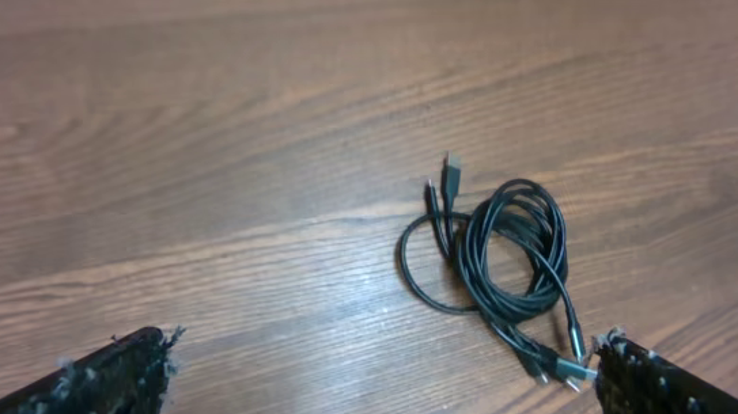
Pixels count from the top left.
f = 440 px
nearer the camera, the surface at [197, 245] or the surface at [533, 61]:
The surface at [197, 245]
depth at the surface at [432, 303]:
33.6 cm
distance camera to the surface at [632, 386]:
8.1 cm
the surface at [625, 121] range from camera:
44.1 cm
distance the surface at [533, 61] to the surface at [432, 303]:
28.0 cm
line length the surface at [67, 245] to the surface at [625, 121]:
50.5 cm
